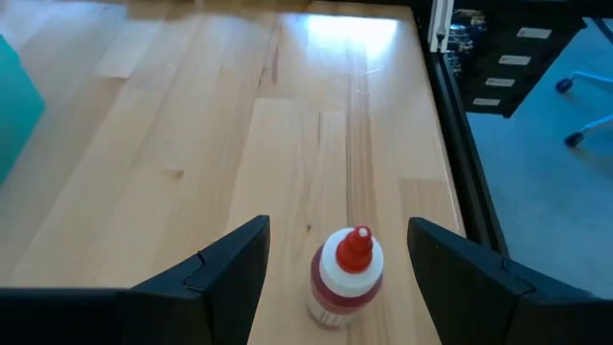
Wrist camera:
Input: Give the sideways, vertical and forward/back distances from the fingertips to the smooth plastic red-capped bottle. (Unit: centimeters) Positive means right and up and forward.
Output: 0.6, -1.9, 1.0
